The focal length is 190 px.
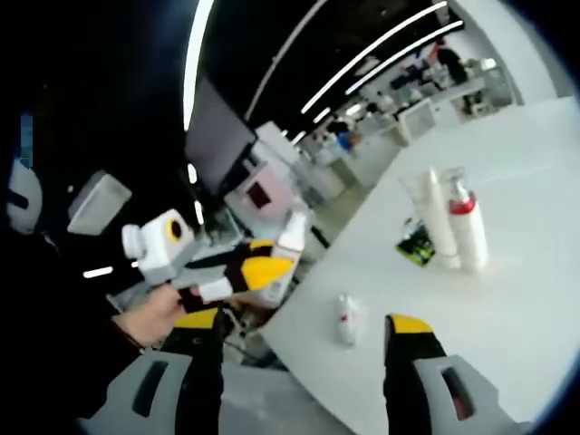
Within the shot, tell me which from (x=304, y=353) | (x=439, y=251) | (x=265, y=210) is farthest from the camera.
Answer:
(x=265, y=210)

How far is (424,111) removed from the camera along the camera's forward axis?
1.25 metres

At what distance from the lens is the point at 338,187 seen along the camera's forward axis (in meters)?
3.79

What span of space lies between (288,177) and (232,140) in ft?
12.56

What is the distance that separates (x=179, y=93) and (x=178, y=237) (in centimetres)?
270.6

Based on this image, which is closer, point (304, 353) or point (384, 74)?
point (304, 353)

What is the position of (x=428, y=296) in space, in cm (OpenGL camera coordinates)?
(20.5, -11.4, -24.9)

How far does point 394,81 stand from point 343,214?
385.9 cm

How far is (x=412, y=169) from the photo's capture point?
0.66 metres

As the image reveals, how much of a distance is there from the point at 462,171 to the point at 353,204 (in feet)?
9.44

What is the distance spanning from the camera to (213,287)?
16.7cm

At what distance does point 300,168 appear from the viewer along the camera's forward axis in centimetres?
409.4

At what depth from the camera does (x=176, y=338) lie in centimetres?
6.7

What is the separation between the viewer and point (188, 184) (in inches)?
47.57

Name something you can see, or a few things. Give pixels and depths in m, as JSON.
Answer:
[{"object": "small bottle", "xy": [346, 318], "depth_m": 0.311}]

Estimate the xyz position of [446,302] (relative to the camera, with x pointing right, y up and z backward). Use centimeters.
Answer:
(21.8, -11.4, -21.4)

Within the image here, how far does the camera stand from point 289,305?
530 mm

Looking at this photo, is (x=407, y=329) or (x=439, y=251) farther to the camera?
(x=439, y=251)
